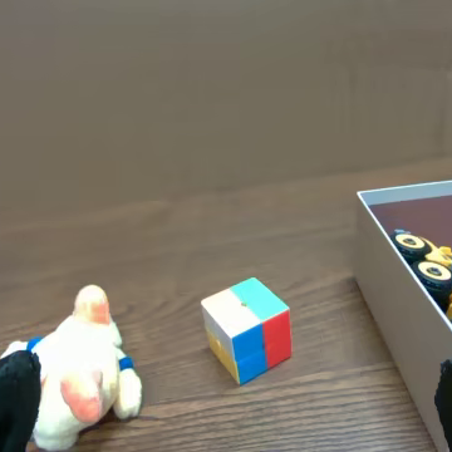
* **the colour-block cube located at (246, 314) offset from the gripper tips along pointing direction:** 16.3 cm
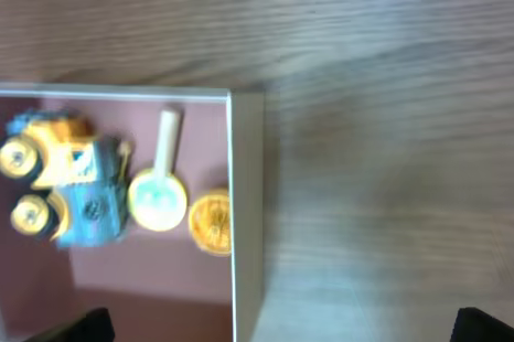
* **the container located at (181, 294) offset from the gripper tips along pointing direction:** 19.5 cm
